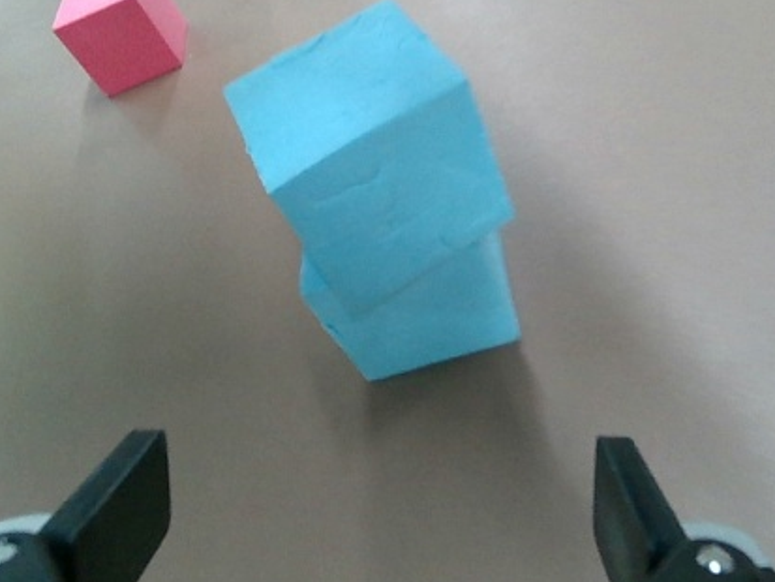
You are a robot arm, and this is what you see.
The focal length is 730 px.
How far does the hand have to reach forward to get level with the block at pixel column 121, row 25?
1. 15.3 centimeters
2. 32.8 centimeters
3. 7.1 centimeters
2.
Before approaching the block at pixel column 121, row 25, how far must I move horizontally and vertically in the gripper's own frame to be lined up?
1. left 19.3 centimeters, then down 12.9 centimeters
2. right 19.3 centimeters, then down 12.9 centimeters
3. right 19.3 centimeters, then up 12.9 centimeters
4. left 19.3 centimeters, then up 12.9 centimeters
4.
